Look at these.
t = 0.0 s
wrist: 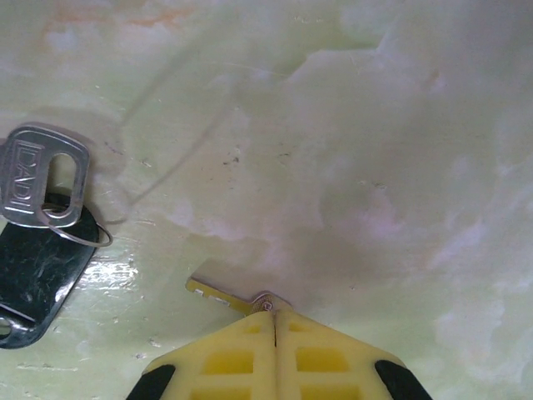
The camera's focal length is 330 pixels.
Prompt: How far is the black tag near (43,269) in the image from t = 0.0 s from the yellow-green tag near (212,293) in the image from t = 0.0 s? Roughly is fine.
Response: Approx. 2 inches.

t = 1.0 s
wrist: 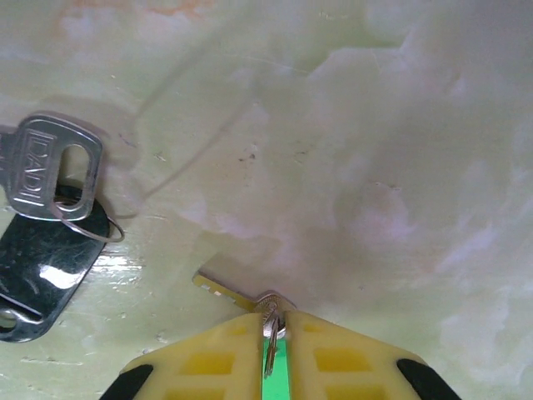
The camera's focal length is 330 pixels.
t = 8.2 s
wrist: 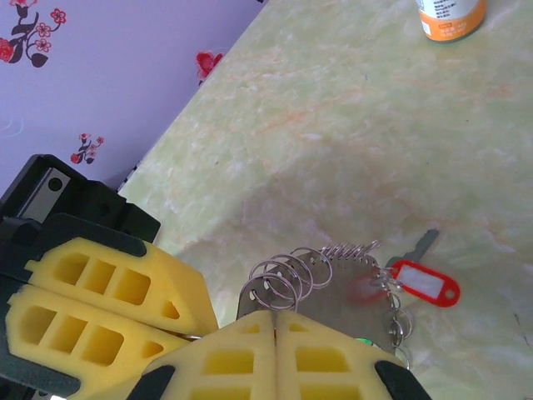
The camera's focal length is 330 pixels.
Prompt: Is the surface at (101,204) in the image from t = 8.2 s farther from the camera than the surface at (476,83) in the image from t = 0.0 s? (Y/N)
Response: Y.

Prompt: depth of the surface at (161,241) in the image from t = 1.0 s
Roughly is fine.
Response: Approx. 4 inches.

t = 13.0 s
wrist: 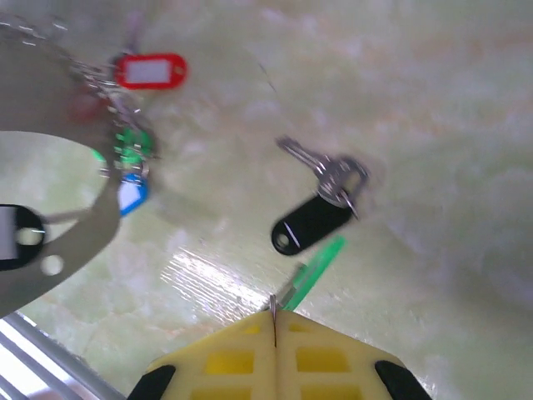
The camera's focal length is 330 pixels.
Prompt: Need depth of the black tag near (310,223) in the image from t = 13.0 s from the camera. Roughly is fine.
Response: Approx. 7 inches.

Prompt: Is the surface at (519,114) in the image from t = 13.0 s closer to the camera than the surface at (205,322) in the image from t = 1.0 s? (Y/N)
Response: N.

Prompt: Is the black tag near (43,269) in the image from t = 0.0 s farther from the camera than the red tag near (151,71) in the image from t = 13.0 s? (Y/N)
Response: N.

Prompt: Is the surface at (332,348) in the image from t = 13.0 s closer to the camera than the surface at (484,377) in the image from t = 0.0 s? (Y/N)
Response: Y.

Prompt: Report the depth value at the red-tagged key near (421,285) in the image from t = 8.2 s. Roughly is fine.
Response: Approx. 9 inches.

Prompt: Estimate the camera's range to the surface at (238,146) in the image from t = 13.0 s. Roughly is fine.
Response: Approx. 7 inches.

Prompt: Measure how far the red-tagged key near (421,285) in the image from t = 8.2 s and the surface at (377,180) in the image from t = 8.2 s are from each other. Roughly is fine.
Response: Approx. 4 inches.

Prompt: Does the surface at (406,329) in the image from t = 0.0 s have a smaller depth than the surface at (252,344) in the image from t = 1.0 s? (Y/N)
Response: N.

